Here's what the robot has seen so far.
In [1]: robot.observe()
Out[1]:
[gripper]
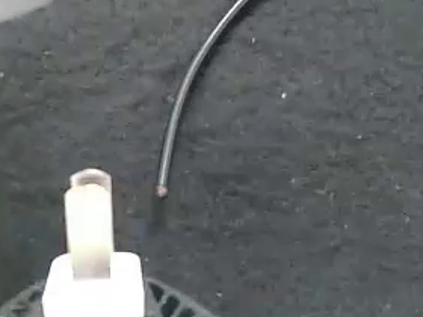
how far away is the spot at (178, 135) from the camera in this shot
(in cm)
About 18 cm.
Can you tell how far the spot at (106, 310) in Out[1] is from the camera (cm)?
About 11 cm.
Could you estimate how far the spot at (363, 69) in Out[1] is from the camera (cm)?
About 20 cm.
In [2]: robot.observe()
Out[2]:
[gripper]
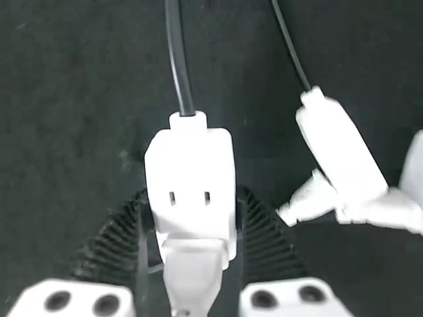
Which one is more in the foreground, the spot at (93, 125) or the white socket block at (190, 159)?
The white socket block at (190, 159).
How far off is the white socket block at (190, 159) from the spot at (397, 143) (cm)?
About 12 cm.
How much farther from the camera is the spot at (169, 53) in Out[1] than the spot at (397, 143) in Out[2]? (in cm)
3 cm.
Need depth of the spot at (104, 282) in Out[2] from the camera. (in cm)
About 8 cm.
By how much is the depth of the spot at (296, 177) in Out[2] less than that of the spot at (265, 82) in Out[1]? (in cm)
3 cm.
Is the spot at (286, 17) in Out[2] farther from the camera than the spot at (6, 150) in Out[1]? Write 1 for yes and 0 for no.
0
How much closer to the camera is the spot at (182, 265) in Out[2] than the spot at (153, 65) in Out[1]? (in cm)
8 cm.
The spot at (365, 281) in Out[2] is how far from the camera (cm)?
About 19 cm.
